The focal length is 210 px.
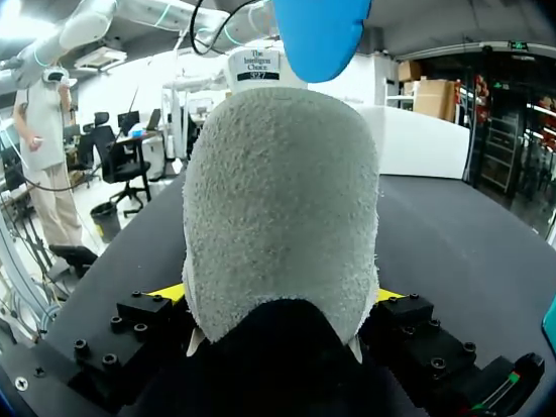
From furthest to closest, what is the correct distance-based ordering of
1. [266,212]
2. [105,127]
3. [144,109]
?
1. [144,109]
2. [105,127]
3. [266,212]

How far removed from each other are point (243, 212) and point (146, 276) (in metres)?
0.14

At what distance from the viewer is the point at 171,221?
0.740ft

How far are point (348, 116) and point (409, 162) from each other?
1.417 ft

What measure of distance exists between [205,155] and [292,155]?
1.04 inches

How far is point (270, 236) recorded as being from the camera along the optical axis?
6.1 centimetres

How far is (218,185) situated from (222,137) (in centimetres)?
1.4

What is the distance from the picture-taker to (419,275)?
0.476 feet

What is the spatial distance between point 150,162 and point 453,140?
2.65 metres

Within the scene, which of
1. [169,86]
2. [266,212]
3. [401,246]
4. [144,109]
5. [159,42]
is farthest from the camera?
[144,109]

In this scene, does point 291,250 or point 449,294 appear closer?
point 291,250

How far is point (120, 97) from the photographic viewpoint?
3.64 meters

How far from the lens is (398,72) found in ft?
12.96

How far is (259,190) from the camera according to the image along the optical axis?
60 mm

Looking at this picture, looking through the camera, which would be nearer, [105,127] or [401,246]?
[401,246]

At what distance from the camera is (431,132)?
36.6cm

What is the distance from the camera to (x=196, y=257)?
0.07 meters

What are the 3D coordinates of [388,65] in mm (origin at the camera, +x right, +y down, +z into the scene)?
(2757, -3557, 3895)

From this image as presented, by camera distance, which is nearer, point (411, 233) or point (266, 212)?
point (266, 212)

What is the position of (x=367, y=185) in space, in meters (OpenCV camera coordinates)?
(0.029, -0.008, 0.065)

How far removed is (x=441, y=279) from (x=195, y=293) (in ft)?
0.61

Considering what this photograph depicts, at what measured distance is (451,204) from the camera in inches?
10.92

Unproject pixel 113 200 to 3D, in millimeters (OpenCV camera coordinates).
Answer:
(-2052, -103, 2095)
